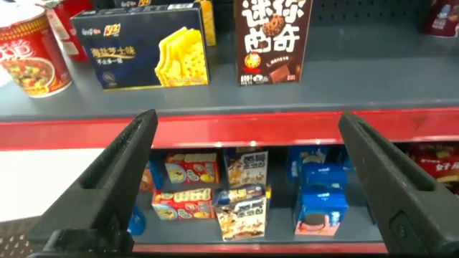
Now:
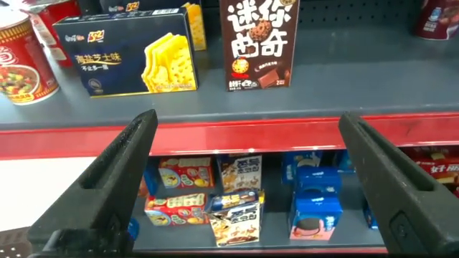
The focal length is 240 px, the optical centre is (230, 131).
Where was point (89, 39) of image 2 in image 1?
[105, 33]
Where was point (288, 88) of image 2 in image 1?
[298, 83]
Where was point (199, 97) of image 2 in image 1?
[211, 91]
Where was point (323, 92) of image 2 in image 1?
[333, 87]
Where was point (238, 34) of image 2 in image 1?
[251, 28]
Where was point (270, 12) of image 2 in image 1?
[284, 7]
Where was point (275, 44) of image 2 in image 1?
[287, 40]
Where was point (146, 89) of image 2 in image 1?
[159, 83]
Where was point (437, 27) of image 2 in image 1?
[446, 25]
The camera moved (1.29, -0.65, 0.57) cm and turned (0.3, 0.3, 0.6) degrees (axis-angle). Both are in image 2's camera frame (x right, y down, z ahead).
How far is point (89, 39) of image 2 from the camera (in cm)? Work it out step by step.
Match in image 1: (105, 33)
Lens distortion: small
With the camera's turn undone = (105, 33) rotated by (-0.3, -0.3, -0.6) degrees = (103, 36)
Disparity in x = 103 - 89 = 14 px
Pixels from centre = 103 - 230 = -127 px
Depth = (focal length * move right - pixels from centre * move ahead) / disparity = (240 * 1.29 - (-127) * 0.57) / 14 = (309.6 - (-72.39)) / 14 = 381.99 / 14 = 27.3 cm
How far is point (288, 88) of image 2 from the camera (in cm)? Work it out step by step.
Match in image 1: (298, 83)
Lens distortion: small
With the camera's turn undone = (298, 83) rotated by (-0.3, -0.3, -0.6) degrees = (296, 84)
Disparity in x = 296 - 288 = 8 px, too small to triangulate
Depth ≈ 32.6 cm
